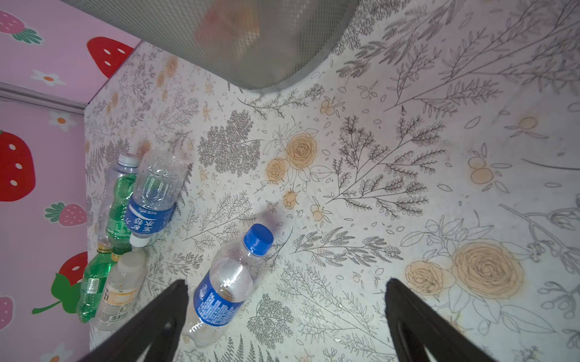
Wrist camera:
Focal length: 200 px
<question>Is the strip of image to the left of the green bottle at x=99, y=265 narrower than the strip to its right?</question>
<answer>yes</answer>
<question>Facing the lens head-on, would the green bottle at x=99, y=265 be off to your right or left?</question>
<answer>right</answer>
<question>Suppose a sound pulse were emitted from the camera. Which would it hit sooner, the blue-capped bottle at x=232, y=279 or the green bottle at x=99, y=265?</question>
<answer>the blue-capped bottle</answer>
